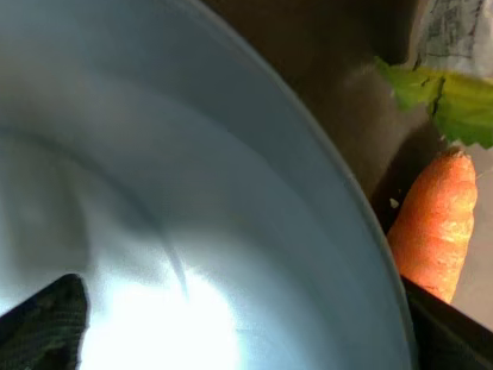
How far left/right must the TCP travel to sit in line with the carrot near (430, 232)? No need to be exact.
53 mm right, approximately.

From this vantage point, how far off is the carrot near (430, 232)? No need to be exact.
100 mm from the camera.

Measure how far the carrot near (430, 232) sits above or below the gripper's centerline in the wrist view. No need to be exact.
A correction of 10 mm up.

